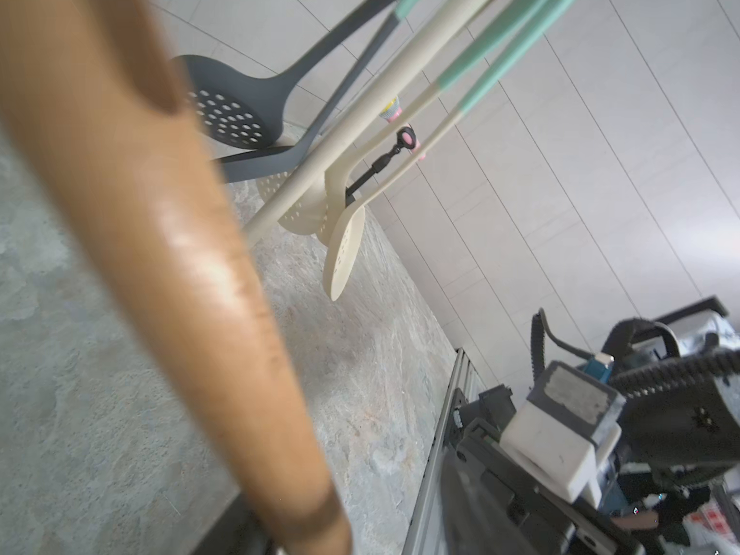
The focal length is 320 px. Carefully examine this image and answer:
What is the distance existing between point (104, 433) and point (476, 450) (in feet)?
0.854

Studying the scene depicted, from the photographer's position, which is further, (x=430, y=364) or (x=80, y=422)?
(x=430, y=364)

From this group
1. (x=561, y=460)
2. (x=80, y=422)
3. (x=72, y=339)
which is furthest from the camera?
(x=72, y=339)

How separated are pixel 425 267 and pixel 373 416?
564 millimetres

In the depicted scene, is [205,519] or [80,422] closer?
[80,422]

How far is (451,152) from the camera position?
881 millimetres

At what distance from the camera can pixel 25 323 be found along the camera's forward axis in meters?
0.222

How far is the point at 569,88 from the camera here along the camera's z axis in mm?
775

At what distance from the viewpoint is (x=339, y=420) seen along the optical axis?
0.416 metres

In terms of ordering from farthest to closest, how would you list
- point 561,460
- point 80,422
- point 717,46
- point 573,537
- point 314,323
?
point 717,46 → point 314,323 → point 80,422 → point 573,537 → point 561,460

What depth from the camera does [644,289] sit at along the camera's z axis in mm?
818

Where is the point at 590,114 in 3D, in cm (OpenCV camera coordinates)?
(51.5, -35.4, 77.3)

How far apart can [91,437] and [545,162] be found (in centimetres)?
95.0

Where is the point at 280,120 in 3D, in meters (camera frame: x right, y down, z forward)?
(-0.082, -0.133, 0.297)

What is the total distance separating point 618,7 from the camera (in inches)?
28.37

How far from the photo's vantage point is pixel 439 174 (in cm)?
90.3

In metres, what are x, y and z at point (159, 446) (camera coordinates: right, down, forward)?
(-0.166, 0.125, 0.248)

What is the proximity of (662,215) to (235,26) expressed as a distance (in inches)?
38.02

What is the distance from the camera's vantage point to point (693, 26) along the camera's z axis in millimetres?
693

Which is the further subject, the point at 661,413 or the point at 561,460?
the point at 661,413

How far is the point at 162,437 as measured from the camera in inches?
9.90

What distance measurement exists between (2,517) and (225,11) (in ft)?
1.916

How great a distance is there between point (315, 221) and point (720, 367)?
0.326 metres
